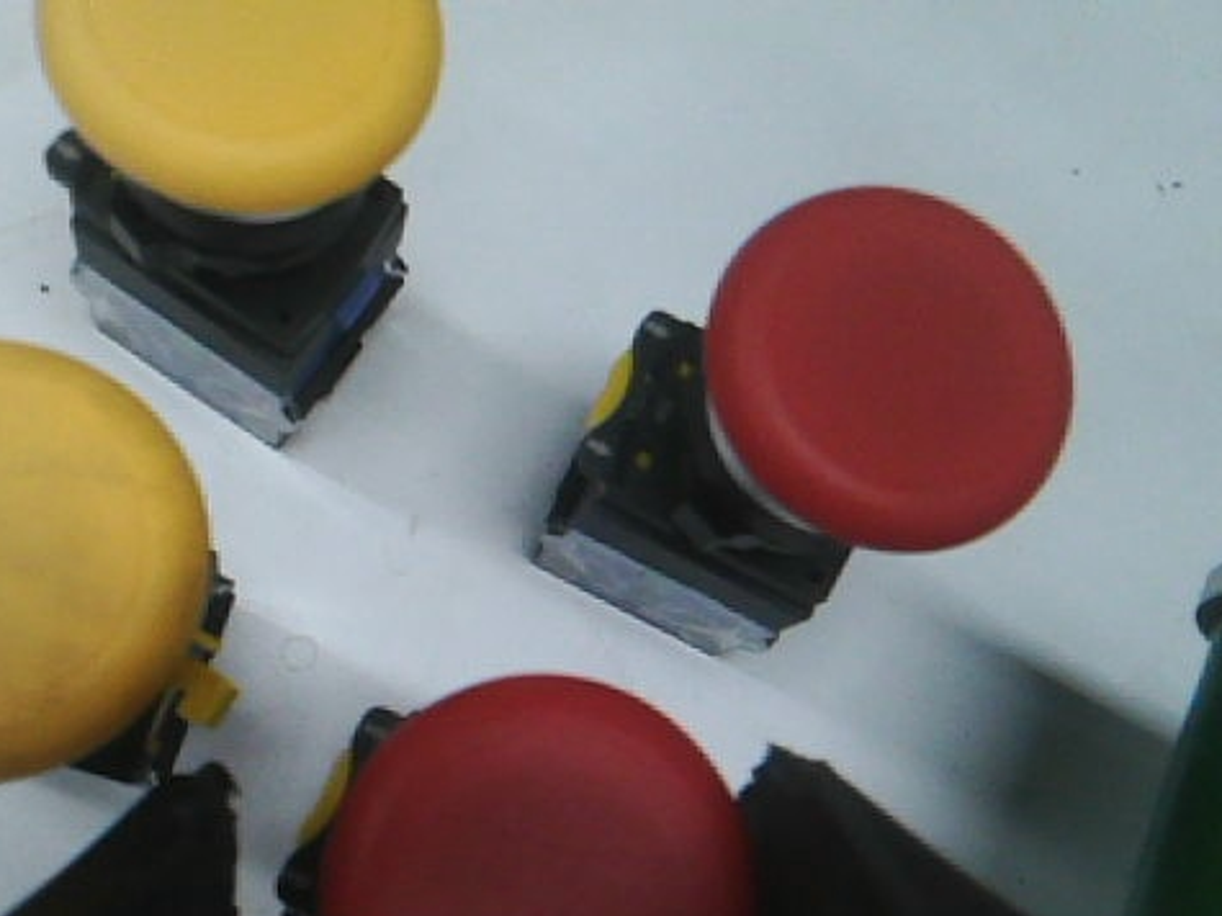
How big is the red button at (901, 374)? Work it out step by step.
Actual span ≈ 3.7 cm
Opposite edges: (720, 284), (1056, 452)
Apparent span = √((1056 − 720)² + (452 − 284)²) = 376 px
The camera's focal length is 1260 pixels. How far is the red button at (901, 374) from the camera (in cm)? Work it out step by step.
Distance from the camera = focal length × actual span / apparent span = 1260 × 3.7 / 376 = 12.4 cm
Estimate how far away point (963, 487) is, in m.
0.12
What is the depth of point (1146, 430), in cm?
21.9
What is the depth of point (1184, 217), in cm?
22.9
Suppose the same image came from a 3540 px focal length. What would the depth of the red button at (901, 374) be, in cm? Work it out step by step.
Distance from the camera = focal length × actual span / apparent span = 3540 × 3.7 / 376 = 34.8 cm
